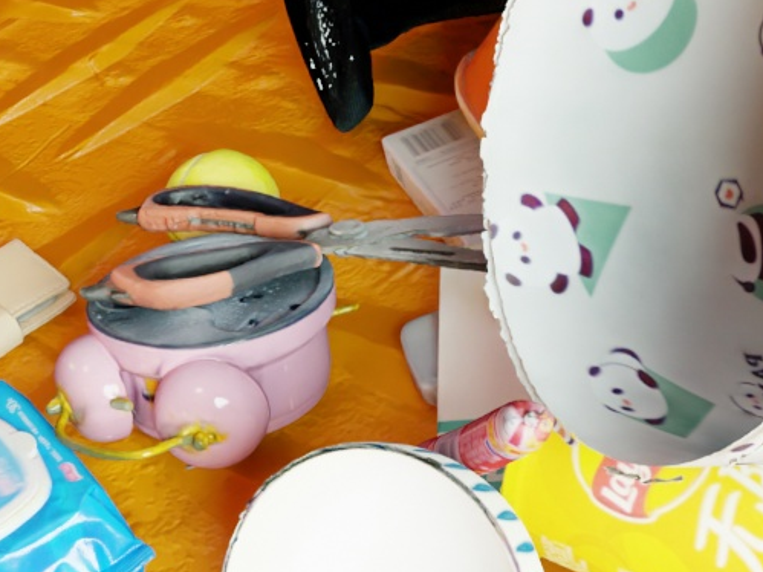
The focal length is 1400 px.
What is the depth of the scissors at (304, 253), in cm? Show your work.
Edges: (114, 271), (487, 268)
Real size parallel to the image plane ~ 17.7 cm
Size in the image = sqrt((487 - 114)**2 + (271 - 268)**2) = 373 px
Depth = focal length * real size / size in the image = 1400 * 17.7 / 373 = 66.4 cm
